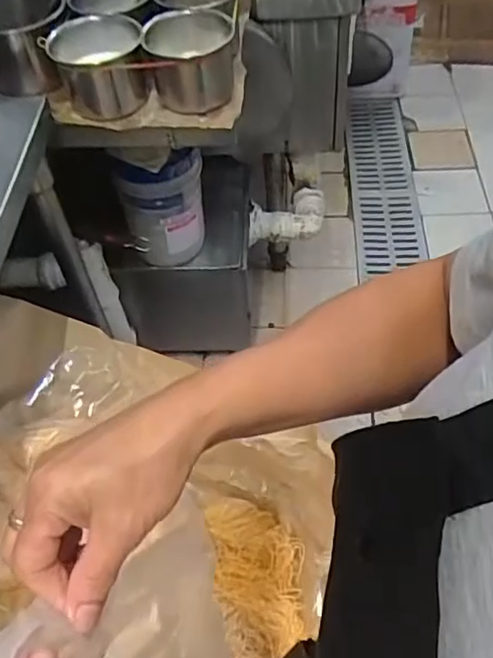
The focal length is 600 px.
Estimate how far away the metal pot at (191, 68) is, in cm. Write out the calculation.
Endpoints: (188, 10), (188, 114)
True size ≈ 13.4 cm
Size in pixels = 114 - 10 = 104 px
Distance from the camera = focal length × true size / size in pixels = 600 × 13.4 / 104 = 77.3 cm
